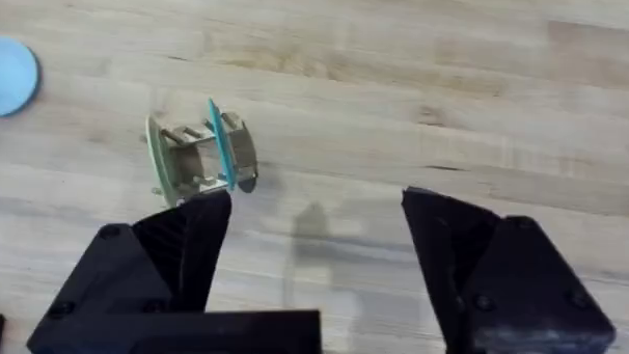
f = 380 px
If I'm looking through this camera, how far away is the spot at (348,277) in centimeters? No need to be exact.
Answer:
51 centimetres
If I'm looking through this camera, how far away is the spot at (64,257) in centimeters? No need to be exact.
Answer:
51 centimetres
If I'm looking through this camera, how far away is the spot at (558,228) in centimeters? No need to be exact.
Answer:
52 centimetres
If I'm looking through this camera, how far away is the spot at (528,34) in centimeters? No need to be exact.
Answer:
55 centimetres
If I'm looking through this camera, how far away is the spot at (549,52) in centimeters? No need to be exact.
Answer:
55 centimetres
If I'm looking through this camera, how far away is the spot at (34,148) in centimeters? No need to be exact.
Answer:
52 centimetres
